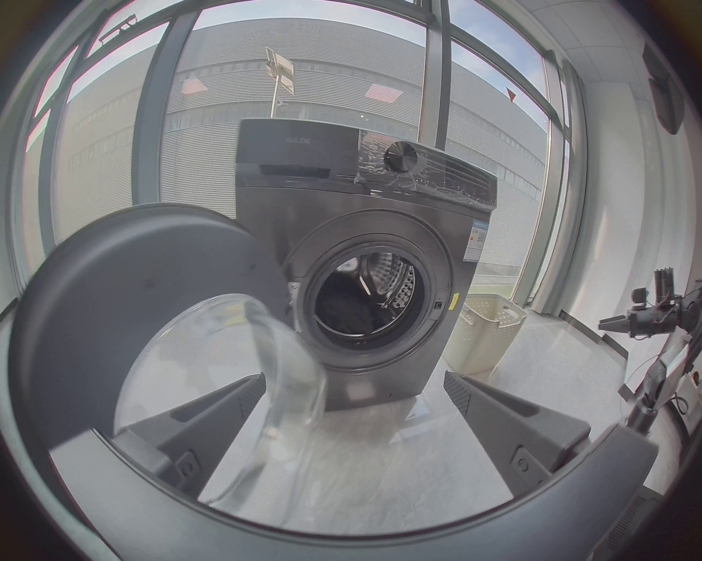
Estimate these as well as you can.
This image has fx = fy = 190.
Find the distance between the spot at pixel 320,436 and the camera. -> ~52.0 centimetres
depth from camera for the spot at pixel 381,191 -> ~33.0 centimetres
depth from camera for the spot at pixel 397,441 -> ~51.9 centimetres
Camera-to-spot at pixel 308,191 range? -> ~30.8 centimetres
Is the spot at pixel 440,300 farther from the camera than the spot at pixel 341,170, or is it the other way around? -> The spot at pixel 440,300
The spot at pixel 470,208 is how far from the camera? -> ~38.3 centimetres
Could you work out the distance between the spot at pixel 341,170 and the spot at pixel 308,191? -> ~6.7 centimetres
